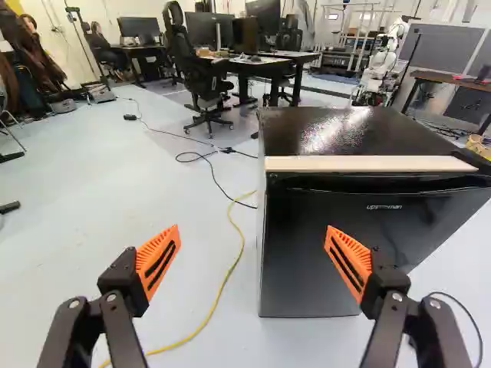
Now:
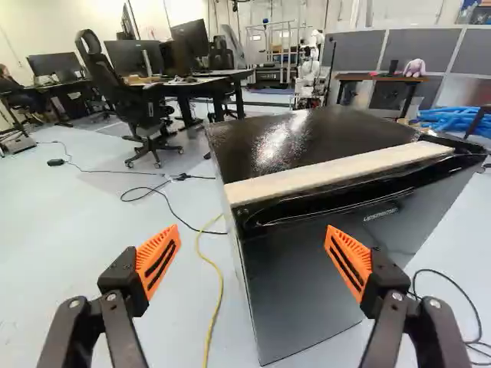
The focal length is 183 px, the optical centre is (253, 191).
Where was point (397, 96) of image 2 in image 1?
[479, 109]
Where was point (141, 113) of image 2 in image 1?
[205, 86]
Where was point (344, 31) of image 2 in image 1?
[434, 24]
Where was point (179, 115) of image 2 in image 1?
[237, 91]
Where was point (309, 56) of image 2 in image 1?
[385, 46]
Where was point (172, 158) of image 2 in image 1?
[222, 131]
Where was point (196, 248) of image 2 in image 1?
[227, 213]
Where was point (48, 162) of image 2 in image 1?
[124, 116]
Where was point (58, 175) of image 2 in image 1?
[129, 129]
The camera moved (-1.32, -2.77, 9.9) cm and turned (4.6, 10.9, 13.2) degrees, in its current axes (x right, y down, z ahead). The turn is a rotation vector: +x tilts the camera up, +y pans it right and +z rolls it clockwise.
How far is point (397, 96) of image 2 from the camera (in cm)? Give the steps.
Same point in image 1: (479, 109)
Lens distortion: too large to triangulate
Estimated depth: about 265.9 cm
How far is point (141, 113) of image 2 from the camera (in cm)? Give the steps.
Same point in image 1: (205, 86)
Lens distortion: small
Without the rotation = (205, 86) rotated by (-4.6, -10.9, -13.2) degrees = (146, 115)
Parallax in x = 146 - 141 = 5 px, too small to triangulate
Estimated depth: about 177.1 cm
